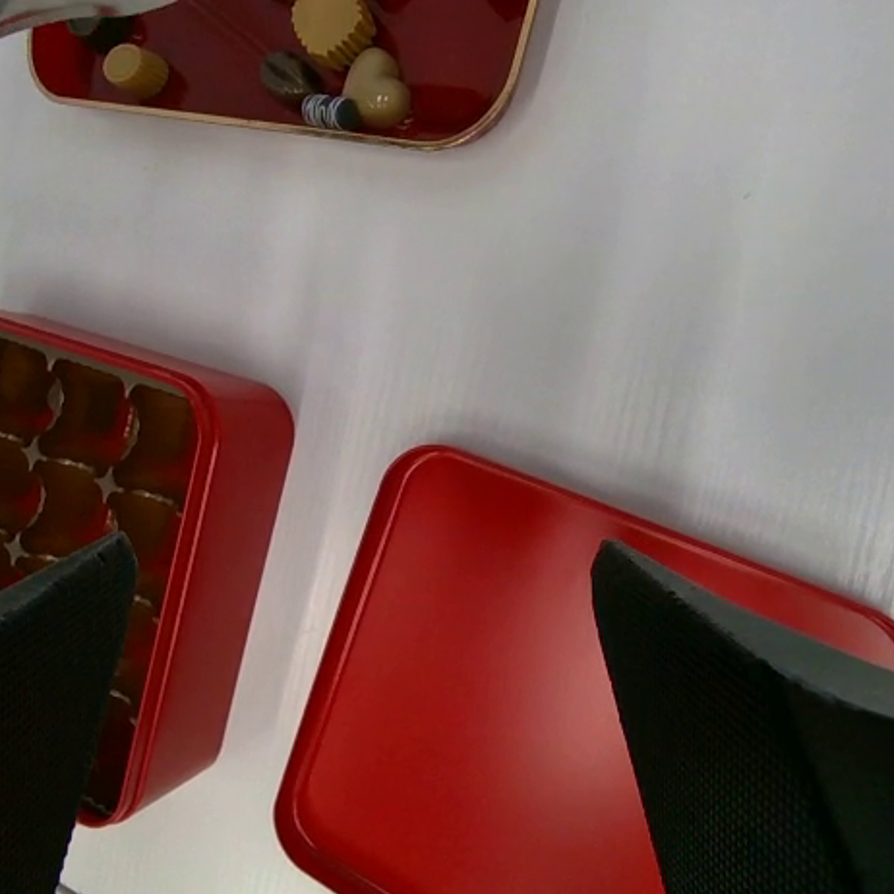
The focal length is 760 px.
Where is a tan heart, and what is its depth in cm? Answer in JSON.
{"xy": [374, 82], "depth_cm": 28.3}
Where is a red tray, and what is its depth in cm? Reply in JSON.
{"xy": [459, 792], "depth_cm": 29.1}
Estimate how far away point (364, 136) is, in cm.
27.9
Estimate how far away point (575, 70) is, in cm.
26.5
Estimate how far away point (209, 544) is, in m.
0.284
